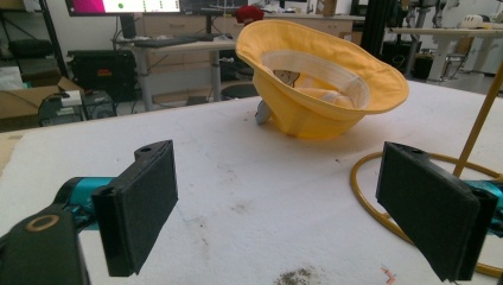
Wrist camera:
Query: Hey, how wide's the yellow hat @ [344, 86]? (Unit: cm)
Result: 15.7 cm
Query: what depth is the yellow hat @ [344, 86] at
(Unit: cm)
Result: 37.5 cm
